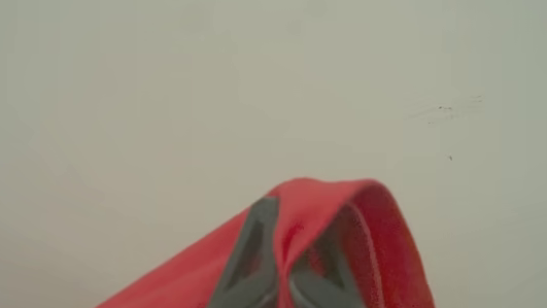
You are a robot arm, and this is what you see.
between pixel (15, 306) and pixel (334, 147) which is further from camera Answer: pixel (15, 306)
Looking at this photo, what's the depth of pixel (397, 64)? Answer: 27.3 centimetres
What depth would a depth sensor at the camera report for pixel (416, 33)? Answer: 27.7 centimetres
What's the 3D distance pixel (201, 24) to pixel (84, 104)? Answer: 9.2 centimetres
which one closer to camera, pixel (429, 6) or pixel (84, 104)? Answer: pixel (429, 6)
